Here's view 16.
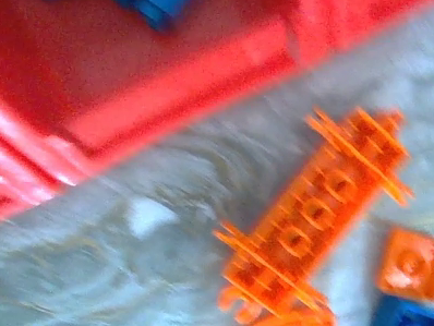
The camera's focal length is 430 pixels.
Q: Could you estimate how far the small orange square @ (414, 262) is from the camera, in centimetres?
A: 20.0
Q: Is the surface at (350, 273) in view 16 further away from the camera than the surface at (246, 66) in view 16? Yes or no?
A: yes
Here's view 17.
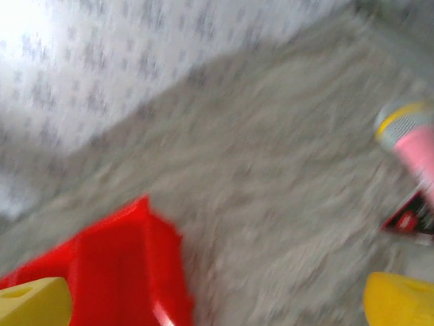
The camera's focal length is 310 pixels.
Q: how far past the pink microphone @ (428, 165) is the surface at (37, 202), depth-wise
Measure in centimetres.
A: 38.2
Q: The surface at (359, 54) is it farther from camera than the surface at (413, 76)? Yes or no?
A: yes
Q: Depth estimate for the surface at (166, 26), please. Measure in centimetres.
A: 49.5
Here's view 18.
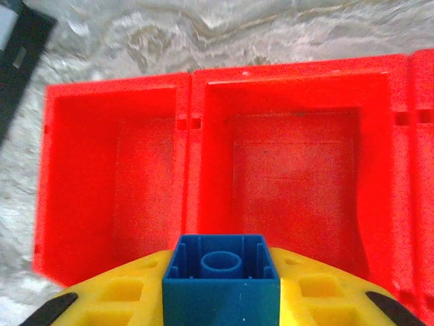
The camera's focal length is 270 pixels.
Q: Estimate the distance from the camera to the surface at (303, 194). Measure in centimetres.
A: 21.6
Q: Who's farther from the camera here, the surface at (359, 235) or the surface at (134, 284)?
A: surface at (359, 235)
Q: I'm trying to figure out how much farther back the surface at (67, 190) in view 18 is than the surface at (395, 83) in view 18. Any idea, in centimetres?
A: 7.7
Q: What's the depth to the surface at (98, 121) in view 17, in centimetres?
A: 57.8
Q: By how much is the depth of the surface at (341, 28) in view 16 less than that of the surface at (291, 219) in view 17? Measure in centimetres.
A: 19.8
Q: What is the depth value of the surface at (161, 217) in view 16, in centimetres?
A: 20.8
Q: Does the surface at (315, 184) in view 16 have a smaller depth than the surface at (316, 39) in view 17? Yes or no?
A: yes
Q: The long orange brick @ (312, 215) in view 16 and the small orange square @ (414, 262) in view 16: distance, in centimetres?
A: 6.2
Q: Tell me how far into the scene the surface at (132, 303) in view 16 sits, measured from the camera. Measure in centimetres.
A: 21.0
